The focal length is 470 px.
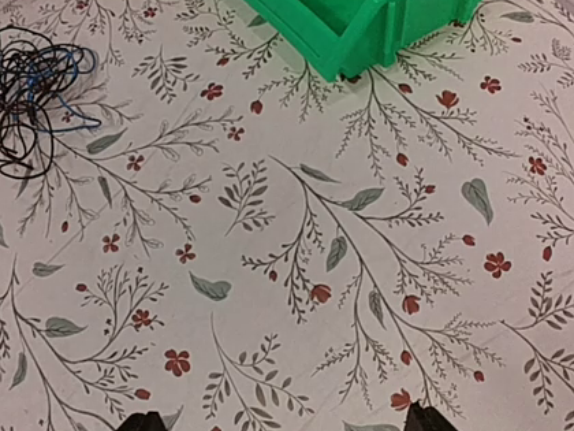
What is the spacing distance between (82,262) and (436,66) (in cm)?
29.5

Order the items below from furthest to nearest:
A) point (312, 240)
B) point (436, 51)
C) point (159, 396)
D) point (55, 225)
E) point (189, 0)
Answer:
point (189, 0) > point (436, 51) > point (55, 225) > point (312, 240) > point (159, 396)

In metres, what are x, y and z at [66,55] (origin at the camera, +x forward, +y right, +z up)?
(0.379, -0.204, 0.146)

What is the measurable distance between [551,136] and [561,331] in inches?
5.55

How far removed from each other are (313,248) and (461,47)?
0.674ft

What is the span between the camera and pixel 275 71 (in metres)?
0.34

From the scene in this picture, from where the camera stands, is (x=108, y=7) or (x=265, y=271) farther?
(x=108, y=7)

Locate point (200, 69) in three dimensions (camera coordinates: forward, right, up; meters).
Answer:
(0.354, -0.069, 0.116)

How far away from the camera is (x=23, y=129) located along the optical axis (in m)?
0.35

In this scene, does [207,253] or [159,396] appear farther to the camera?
[207,253]

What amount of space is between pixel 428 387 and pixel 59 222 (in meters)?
0.27

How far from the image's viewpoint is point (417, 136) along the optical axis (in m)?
0.31

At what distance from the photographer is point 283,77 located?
0.34m

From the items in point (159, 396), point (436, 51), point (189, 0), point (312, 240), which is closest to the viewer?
point (159, 396)

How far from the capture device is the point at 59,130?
0.34 m

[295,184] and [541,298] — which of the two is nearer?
[541,298]

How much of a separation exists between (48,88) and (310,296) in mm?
290

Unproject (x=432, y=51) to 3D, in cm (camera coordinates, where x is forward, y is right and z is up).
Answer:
(33.9, 11.5, 12.8)

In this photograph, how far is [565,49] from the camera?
1.084 ft

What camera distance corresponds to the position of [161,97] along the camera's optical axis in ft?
1.13

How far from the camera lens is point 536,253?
26.5 centimetres

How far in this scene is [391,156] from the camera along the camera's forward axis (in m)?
0.30

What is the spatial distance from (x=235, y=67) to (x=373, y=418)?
0.27 meters
